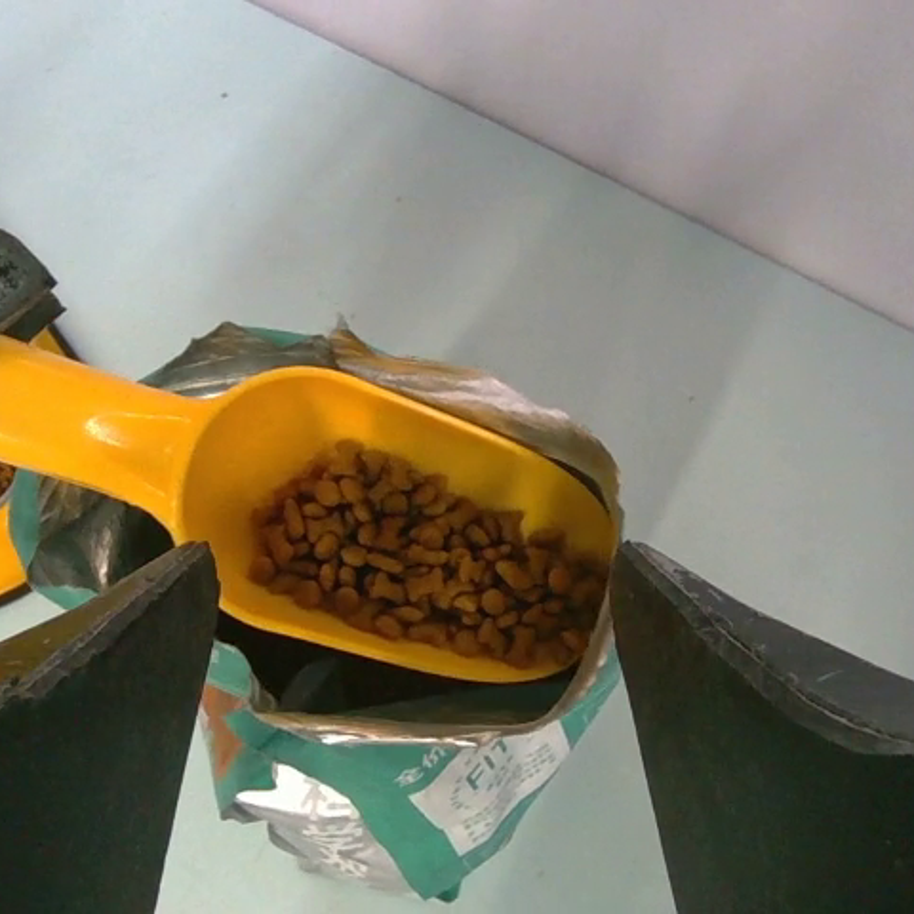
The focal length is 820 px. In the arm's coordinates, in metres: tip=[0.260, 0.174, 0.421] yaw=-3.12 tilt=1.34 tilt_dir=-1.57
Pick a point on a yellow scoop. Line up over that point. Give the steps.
Yellow scoop: at (181, 456)
Going straight down, the gripper lands at: (403, 596)
Gap right in the picture ≈ -0.045 m
Gap up in the picture ≈ 0.021 m
Picture right, in the arm's axes = (cos(yaw), sin(yaw)) = (cos(-3.12), sin(-3.12)) = (-1.000, -0.022)
Picture up, in the arm's axes = (-sin(yaw), cos(yaw)) = (0.022, -1.000)
Move = gap right · picture right + gap up · picture up = -0.045 · (-1.000, -0.022) + 0.021 · (0.022, -1.000) = (0.045, -0.020) m
Target = tip + move = (0.260, 0.174) + (0.045, -0.020) = (0.305, 0.154) m
Length of the move = √(0.045² + (-0.020)²) = 0.049 m
Lined up already (within 0.02 m)? 0.049 ≥ 0.02, so no
